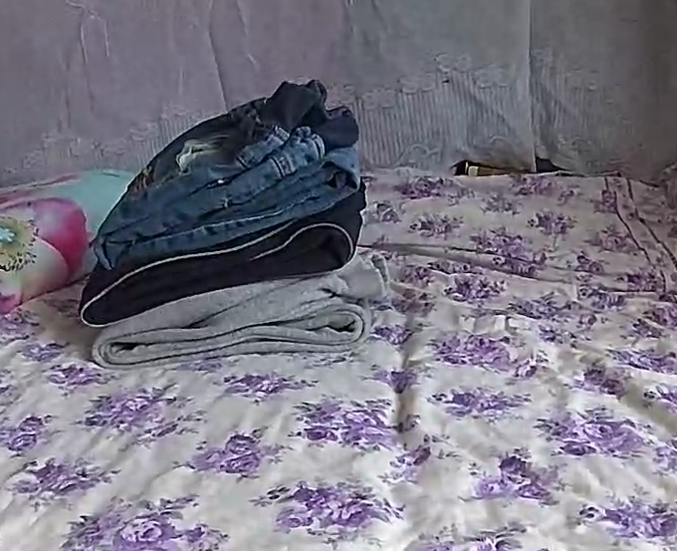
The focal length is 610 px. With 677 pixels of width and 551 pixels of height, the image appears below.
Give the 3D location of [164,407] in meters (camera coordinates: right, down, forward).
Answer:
(-0.119, 0.087, 0.400)

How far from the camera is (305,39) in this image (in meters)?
0.897

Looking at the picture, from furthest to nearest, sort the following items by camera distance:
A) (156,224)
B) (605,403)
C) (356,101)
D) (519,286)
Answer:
1. (356,101)
2. (519,286)
3. (156,224)
4. (605,403)

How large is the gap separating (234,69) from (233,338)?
0.580 meters

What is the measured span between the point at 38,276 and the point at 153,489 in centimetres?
45.0

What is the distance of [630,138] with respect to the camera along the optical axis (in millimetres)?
835

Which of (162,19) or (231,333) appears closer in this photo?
(231,333)

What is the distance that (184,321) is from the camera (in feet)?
1.652

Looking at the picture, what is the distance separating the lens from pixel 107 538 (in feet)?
0.823

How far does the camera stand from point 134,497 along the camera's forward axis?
11.28 inches

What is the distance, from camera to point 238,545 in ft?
0.816

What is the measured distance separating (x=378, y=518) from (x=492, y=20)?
2.511 ft

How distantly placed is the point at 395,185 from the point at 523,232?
18.8cm

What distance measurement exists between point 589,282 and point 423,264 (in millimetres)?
203

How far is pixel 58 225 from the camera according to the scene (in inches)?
27.99

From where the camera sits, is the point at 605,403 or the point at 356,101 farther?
the point at 356,101

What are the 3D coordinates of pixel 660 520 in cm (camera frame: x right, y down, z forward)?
(16.5, 11.5, 26.1)

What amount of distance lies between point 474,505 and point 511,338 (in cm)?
24.8

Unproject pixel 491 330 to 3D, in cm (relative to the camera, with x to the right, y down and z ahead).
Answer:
(13.7, 4.6, 53.9)

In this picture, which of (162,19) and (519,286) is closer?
(519,286)

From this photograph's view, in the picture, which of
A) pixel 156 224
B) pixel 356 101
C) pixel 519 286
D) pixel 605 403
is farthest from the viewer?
pixel 356 101

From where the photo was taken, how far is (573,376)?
45.7 cm

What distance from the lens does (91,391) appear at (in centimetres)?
43.8
